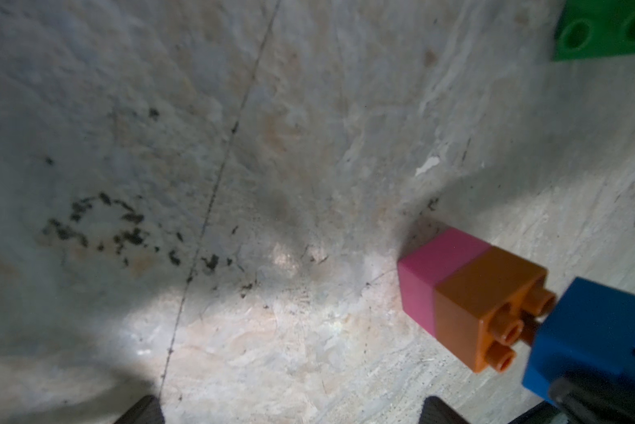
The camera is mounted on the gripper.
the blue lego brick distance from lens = 9 cm
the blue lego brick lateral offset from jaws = 10 cm to the right
